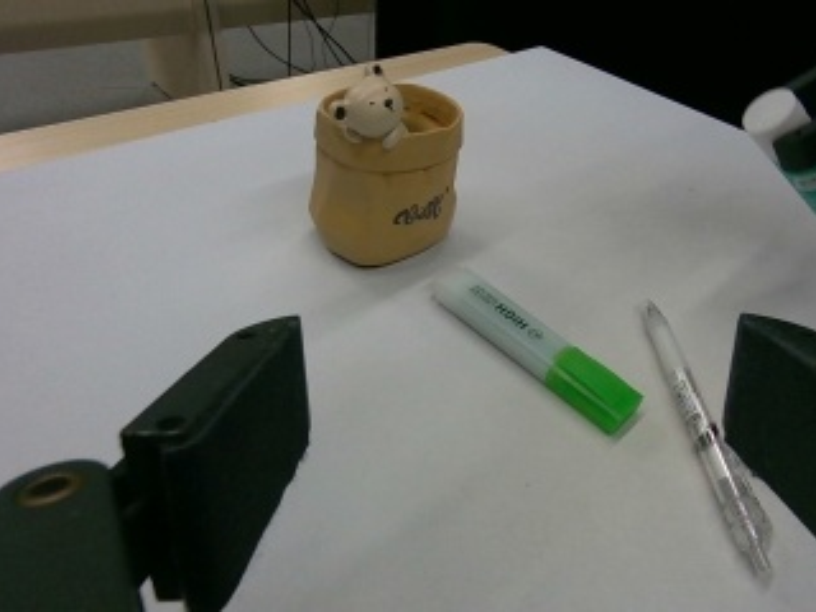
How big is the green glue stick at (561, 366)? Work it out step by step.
True span ≈ 12.0 cm
Edge pixels: (441, 276), (631, 419)
Span in the image = √((631 - 441)² + (419 - 276)²) = 238 px
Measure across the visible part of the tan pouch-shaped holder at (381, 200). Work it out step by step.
True span ≈ 7.2 cm
Edge pixels: (317, 169), (452, 179)
Span in the image = √((452 - 317)² + (179 - 169)²) = 135 px
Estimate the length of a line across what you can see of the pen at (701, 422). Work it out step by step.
True span ≈ 14.4 cm
Edge pixels: (647, 301), (769, 571)
Span in the image = √((769 - 647)² + (571 - 301)²) = 296 px
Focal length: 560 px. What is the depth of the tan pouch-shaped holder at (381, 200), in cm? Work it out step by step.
Distance from the camera = focal length · true span / span in the image = 560 · 7.2 / 135 = 29.9 cm
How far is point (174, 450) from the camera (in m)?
0.06
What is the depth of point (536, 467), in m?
0.23
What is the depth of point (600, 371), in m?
0.26
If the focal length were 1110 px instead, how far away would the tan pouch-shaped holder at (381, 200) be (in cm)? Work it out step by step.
Distance from the camera = focal length · true span / span in the image = 1110 · 7.2 / 135 = 59.2 cm
